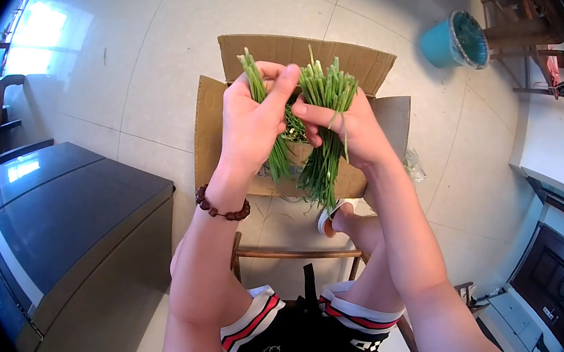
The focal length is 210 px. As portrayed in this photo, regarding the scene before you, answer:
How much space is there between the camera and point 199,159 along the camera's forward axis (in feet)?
1.22

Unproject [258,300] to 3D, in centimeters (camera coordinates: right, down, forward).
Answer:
(-5.4, 26.7, 39.7)

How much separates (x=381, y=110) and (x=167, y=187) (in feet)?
2.60

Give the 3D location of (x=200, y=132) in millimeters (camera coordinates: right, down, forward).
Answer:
(-150, -79, 363)

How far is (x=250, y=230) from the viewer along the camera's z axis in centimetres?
90.5

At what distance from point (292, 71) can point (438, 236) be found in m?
1.22

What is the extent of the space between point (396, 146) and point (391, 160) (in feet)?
0.74

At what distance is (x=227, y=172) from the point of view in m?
0.22

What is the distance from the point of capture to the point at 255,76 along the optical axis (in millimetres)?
195

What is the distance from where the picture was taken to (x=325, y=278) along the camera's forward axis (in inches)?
42.18

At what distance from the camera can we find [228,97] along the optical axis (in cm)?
20.9

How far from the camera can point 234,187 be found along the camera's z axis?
221mm

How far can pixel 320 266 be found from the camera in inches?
42.18

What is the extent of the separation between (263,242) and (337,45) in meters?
0.82

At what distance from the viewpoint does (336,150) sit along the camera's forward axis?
0.865ft

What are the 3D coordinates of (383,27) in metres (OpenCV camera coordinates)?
(0.437, -0.658, 0.681)
